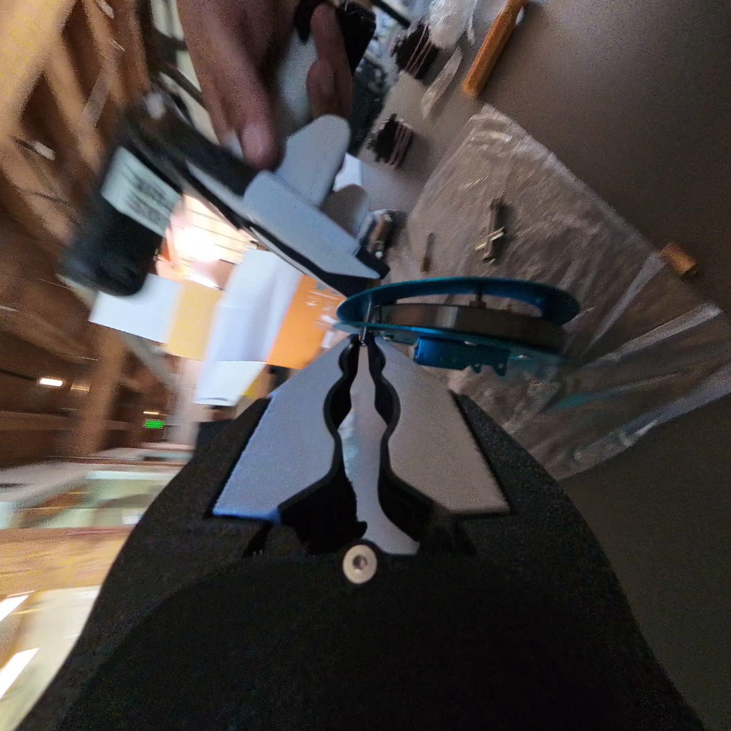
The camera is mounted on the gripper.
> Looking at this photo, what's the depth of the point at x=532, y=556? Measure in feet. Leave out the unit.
0.2
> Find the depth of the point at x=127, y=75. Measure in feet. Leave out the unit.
15.8
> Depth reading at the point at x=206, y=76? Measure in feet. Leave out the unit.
0.5
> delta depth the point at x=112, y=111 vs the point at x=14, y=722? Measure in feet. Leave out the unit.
6.3
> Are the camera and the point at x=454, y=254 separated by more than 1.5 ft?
No
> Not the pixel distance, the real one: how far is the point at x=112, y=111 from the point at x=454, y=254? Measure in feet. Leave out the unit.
23.3
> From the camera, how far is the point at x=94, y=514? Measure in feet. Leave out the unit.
10.6
